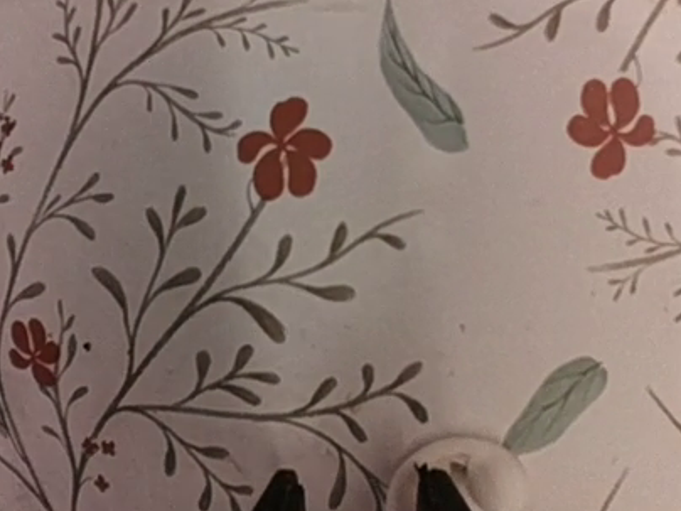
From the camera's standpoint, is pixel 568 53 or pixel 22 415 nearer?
pixel 568 53

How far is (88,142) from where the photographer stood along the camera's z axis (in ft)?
0.363

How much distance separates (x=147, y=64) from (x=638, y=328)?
0.112 metres

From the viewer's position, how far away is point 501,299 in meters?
0.106

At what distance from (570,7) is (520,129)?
2.7cm

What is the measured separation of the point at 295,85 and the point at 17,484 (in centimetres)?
11.9

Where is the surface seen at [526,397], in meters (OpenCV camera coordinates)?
(0.036, 0.028, 0.107)

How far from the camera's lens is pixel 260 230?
0.357ft

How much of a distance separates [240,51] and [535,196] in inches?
2.47

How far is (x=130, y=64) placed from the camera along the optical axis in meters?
0.108

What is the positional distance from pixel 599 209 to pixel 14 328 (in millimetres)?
128

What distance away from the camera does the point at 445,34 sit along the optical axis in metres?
0.101

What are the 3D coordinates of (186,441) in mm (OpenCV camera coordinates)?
(-33, 40, 116)

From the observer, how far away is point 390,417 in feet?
0.363

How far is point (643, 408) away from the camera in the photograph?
0.105m

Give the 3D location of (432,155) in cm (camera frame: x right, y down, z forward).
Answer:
(1.7, -1.8, 10.4)

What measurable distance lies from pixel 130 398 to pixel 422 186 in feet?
0.247

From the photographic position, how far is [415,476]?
0.365 ft

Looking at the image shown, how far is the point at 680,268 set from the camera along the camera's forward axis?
101mm
